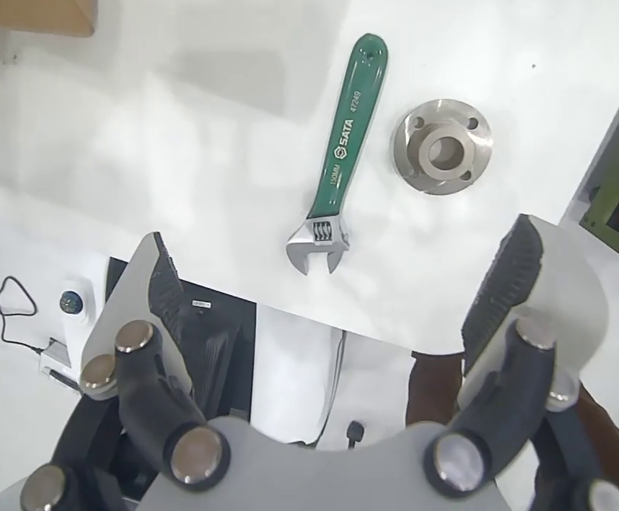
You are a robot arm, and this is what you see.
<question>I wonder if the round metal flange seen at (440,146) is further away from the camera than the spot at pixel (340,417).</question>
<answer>no</answer>
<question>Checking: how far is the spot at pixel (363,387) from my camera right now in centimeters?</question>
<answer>116.7</answer>
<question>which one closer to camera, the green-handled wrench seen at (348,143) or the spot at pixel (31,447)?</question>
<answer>green-handled wrench seen at (348,143)</answer>
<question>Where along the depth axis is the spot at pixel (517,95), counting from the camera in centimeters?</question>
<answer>17.4</answer>
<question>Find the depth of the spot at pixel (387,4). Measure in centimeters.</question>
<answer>17.1</answer>
